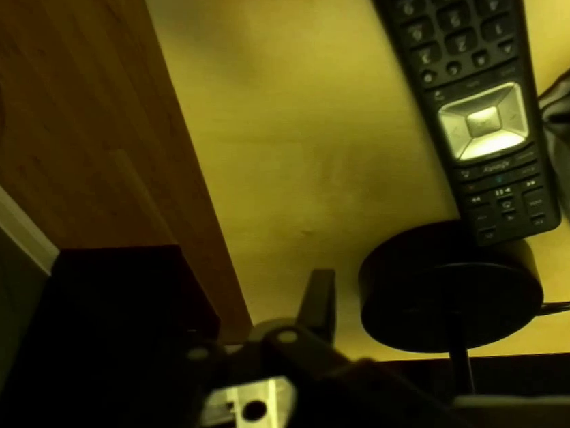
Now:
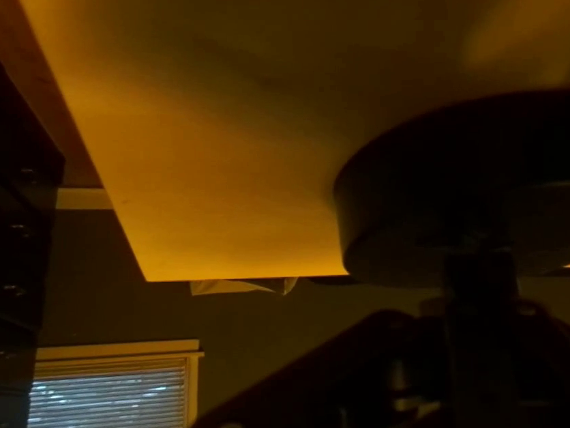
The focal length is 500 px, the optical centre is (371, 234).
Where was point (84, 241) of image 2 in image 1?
hidden
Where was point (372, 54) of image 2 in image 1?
[349, 216]
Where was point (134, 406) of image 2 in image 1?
out of view
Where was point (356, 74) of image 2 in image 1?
[346, 225]
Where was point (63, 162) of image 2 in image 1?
[218, 322]
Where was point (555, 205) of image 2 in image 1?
[457, 277]
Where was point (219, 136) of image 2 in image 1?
[294, 260]
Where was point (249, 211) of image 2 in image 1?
hidden
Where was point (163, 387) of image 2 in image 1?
out of view
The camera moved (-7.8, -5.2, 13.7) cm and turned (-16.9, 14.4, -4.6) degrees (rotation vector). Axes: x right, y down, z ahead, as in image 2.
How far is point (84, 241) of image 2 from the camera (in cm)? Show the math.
Same point in image 1: hidden, so can't triangulate
Estimated depth: about 219.4 cm
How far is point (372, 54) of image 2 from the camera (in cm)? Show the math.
Same point in image 1: (349, 216)
Lens distortion: small
With the camera's turn undone = (349, 216) rotated by (16.9, -14.4, 4.6) degrees = (221, 50)
Disparity in x = 221 - 372 = -151 px
Pixels from centre = 221 - 371 = -150 px
Depth = (focal length * move right - pixels from centre * move ahead) / disparity = (500 * (-7.8) - (-150) * 13.7) / (-151) = (-3900 - (-2055)) / (-151) = -1845 / (-151) = 12.2 cm
